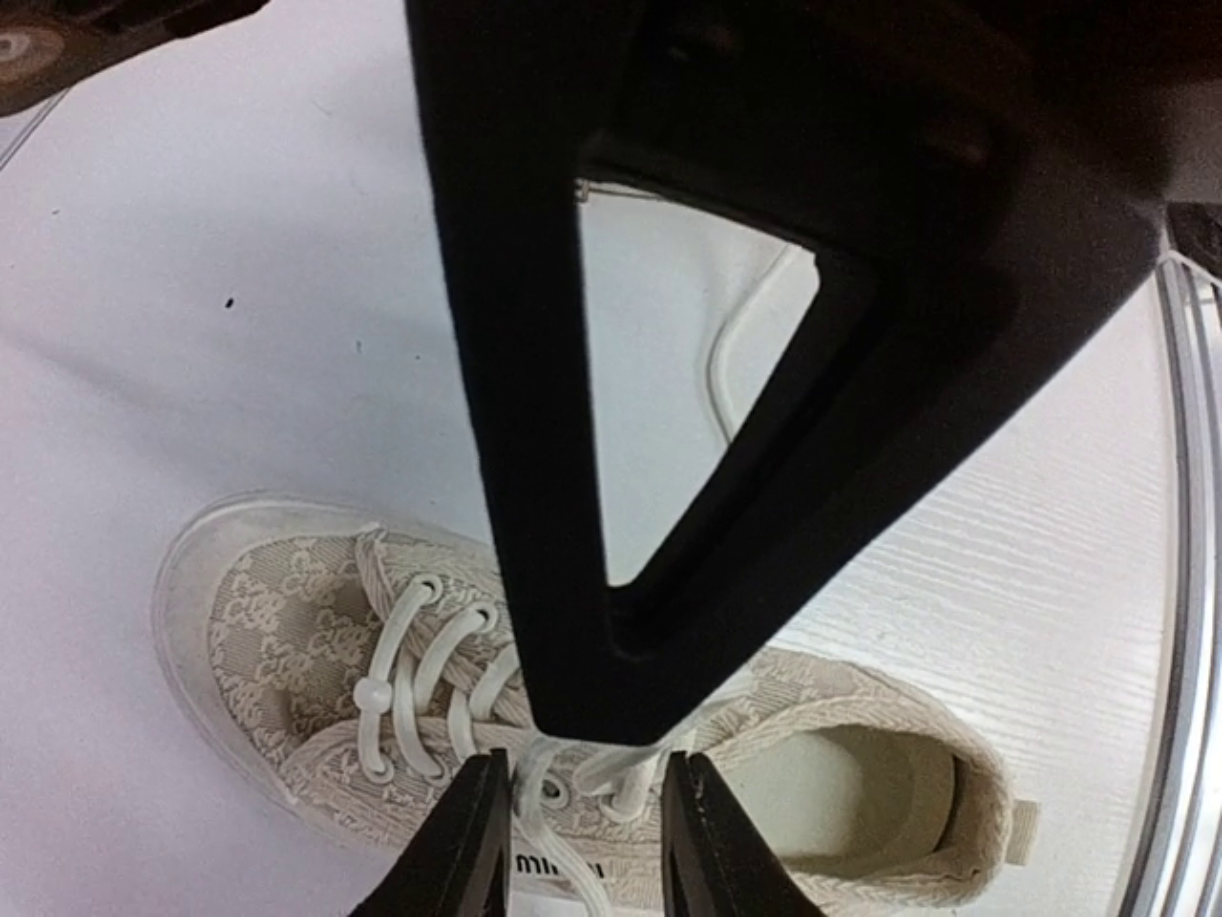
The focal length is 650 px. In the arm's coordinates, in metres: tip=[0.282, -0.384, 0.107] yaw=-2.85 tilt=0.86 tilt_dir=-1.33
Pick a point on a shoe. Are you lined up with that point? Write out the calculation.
Shoe: at (337, 650)
Going straight down, the gripper lands at: (589, 764)
Offset right in the image ~ -0.067 m
Offset up in the image ~ 0.023 m
Image right, in the arm's axes = (cos(yaw), sin(yaw)) = (cos(-2.85), sin(-2.85)) = (-0.958, -0.287)
Image up, in the arm's axes = (-sin(yaw), cos(yaw)) = (0.287, -0.958)
Move = offset right * image right + offset up * image up = -0.067 * (-0.958, -0.287) + 0.023 * (0.287, -0.958) = (0.071, -0.003) m
Target = tip + move = (0.282, -0.384) + (0.071, -0.003) = (0.353, -0.387) m
Distance to move = sqrt(0.071**2 + (-0.003)**2) = 0.071 m
Lined up (within 0.02 m)? 0.071 >= 0.02, so no
